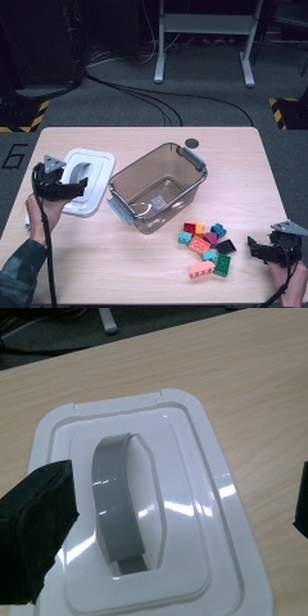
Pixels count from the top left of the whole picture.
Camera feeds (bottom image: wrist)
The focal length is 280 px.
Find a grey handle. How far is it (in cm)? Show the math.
Location: (118, 501)
Edges: (95, 507), (131, 503)
Span in pixels = √((131 - 95)² + (507 - 503)²) = 36 px
Physical span ≈ 2.4 cm
Depth = focal length · physical span / span in pixels = 280 · 2.4 / 36 = 18.7 cm
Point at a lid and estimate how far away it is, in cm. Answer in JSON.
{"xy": [198, 520], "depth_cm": 21.1}
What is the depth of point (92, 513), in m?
0.222
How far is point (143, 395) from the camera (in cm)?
30.0
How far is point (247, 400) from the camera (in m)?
0.297
